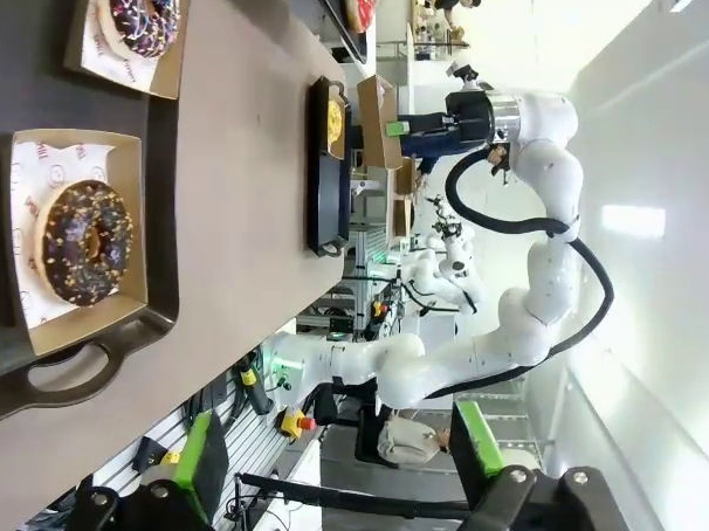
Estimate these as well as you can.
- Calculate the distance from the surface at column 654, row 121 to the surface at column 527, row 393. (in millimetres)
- ~3668 mm
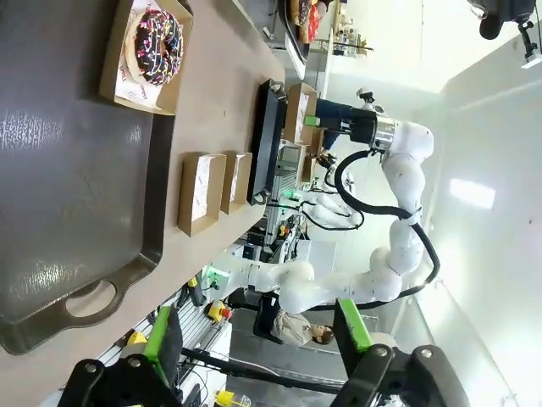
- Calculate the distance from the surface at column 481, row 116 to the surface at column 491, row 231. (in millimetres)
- ~1278 mm
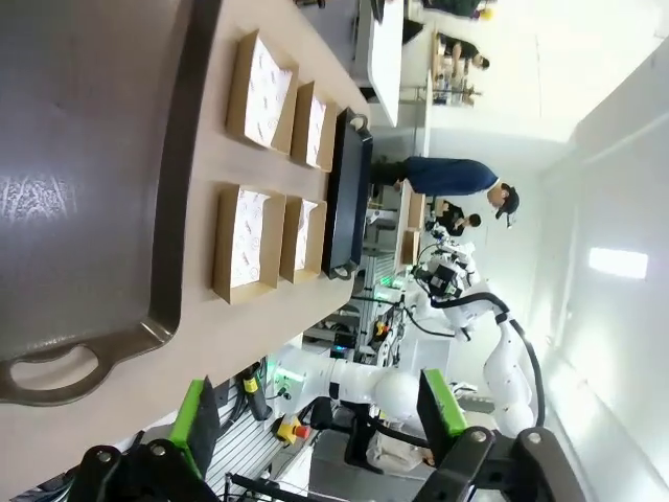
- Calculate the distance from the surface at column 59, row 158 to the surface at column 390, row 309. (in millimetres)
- ~2930 mm
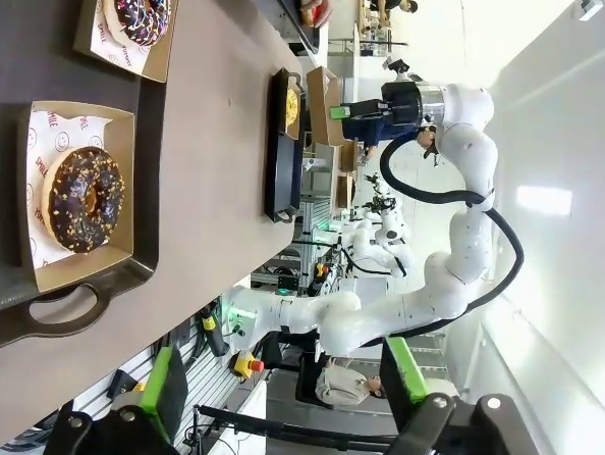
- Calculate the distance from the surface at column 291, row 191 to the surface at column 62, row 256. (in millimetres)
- ~852 mm
